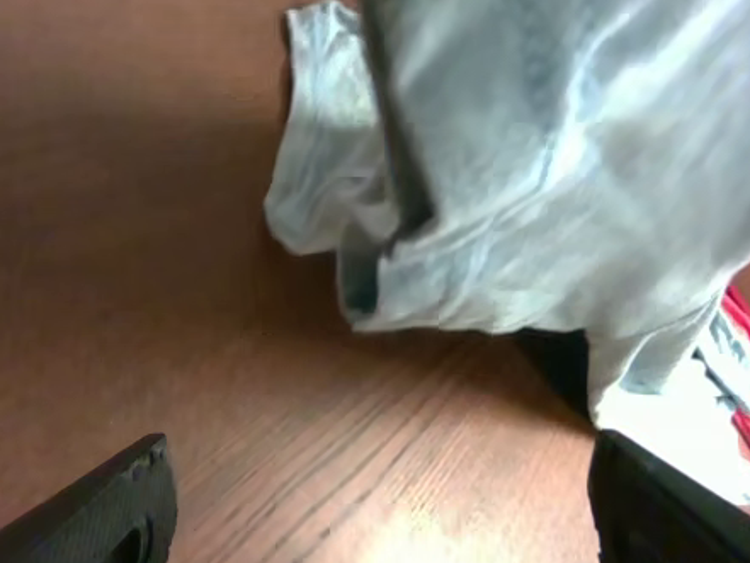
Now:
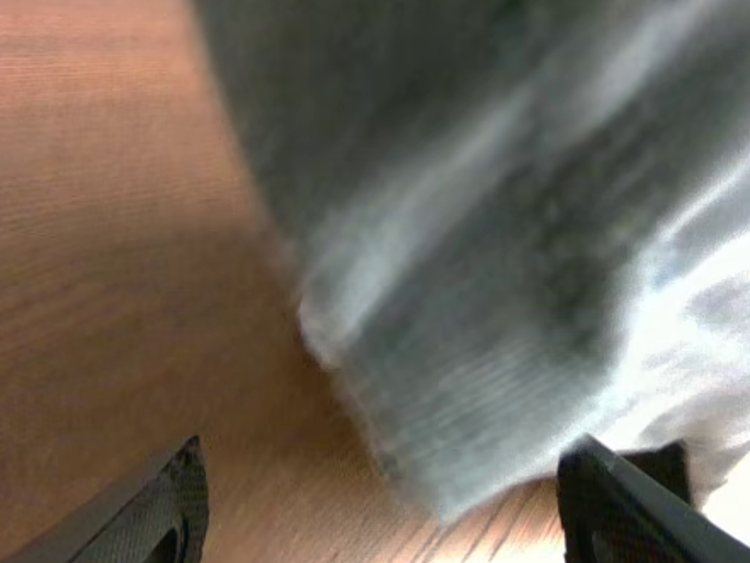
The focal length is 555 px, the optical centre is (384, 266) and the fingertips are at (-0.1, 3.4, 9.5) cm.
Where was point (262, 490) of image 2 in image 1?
[224, 353]
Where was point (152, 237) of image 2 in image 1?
[127, 111]
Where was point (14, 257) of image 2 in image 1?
out of view
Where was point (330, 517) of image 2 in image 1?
[283, 384]
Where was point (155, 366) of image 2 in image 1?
[128, 232]
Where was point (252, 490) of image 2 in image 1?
[214, 353]
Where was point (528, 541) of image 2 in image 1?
[453, 419]
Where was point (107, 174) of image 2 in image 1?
[83, 44]
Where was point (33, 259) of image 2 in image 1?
[13, 116]
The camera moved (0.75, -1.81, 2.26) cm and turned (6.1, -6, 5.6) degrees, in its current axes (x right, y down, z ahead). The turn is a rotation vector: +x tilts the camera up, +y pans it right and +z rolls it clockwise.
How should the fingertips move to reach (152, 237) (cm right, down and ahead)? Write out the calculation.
Same point in image 1: (127, 111)
Lens distortion: small
With the camera's turn undone = (127, 111) rotated by (-6.1, 6, -5.6) degrees = (189, 199)
Disparity in y = 199 - 237 = -38 px
Pixels from centre = 199 - 266 = -67 px
Depth = (focal length × move down - pixels from centre × move ahead) / disparity = (555 × (-1.81) - (-67) × 2.26) / (-38) = (-1004.55 - (-151.42)) / (-38) = -853.13 / (-38) = 22.5 cm
Right of the camera = (x - centre x) × depth / focal length = (152 - 384) × 22.5 / 555 = -9.4 cm
Down from the camera = (y - centre y) × depth / focal length = (237 - 266) × 22.5 / 555 = -1.2 cm
From the fingertips = (right, down, depth) - fingertips = (-9.4, -1.2, 22.5) - (-0.1, 3.4, 9.5) = (-9.3, -4.6, 13.0) cm
If I closed now, would that point be between the fingertips? no
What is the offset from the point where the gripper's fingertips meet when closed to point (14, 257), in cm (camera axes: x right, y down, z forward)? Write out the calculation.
Same point in image 1: out of view, so can't triangulate
Estimated depth ≈ 19.4 cm
Right of the camera ≈ -13.1 cm
Down from the camera ≈ -0.3 cm
From the fingertips = (right, down, depth) - fingertips = (-13.1, -0.3, 19.4) - (-0.1, 3.4, 9.5) = (-13.0, -3.7, 9.9) cm
If I closed now, would that point be between the fingertips? no
